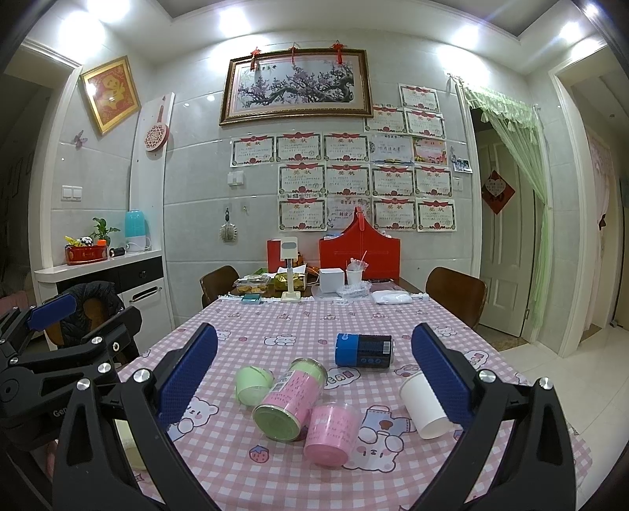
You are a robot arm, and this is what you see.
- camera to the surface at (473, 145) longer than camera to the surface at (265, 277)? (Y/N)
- Y.
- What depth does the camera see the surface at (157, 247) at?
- 4.7 ft.
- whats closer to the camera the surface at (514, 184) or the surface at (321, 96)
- The surface at (321, 96).
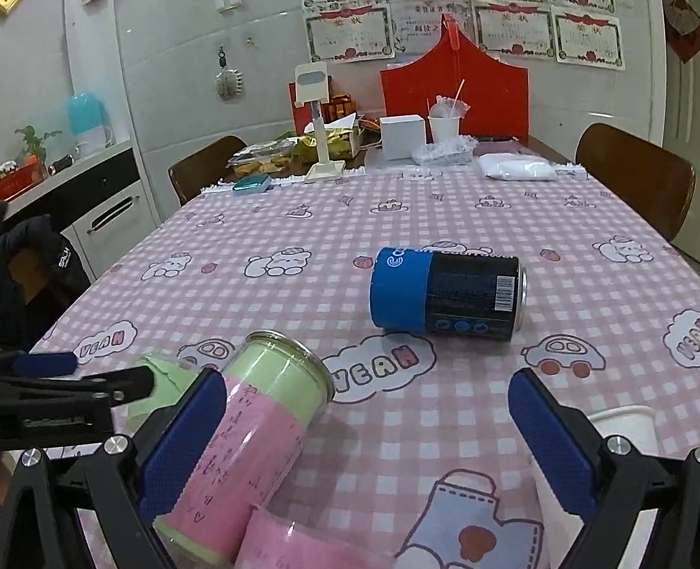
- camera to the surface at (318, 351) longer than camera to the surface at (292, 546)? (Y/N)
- Y.
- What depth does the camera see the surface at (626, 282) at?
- 0.9 ft.
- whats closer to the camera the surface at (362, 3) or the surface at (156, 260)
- The surface at (156, 260).
